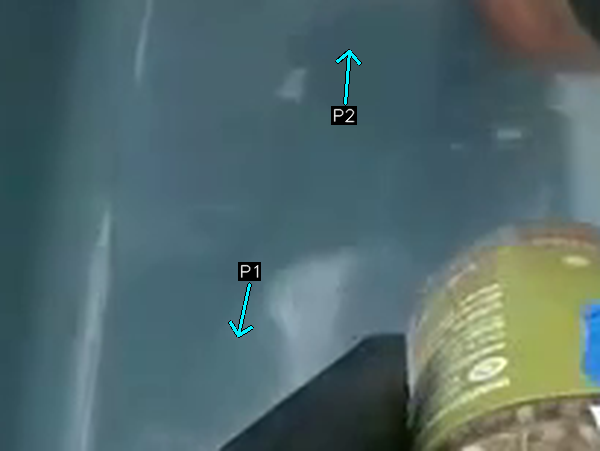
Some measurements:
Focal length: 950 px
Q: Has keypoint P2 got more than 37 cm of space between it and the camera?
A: no
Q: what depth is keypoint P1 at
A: 22.9 cm
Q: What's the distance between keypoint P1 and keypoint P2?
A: 7.1 cm
